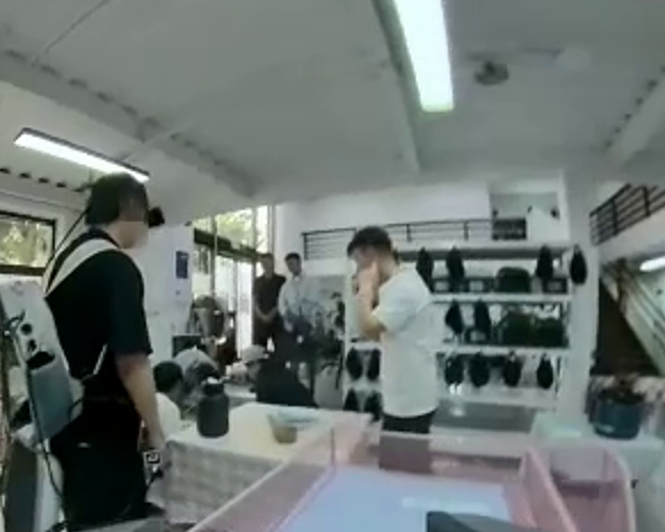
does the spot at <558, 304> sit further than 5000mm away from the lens no
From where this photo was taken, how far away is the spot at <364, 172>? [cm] ~379.2cm
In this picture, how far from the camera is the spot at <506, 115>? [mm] ~2763mm
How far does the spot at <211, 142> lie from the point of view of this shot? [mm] ~3185mm
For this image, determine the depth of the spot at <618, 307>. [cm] ~582.9cm
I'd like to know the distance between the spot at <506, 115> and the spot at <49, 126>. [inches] ~146.5in
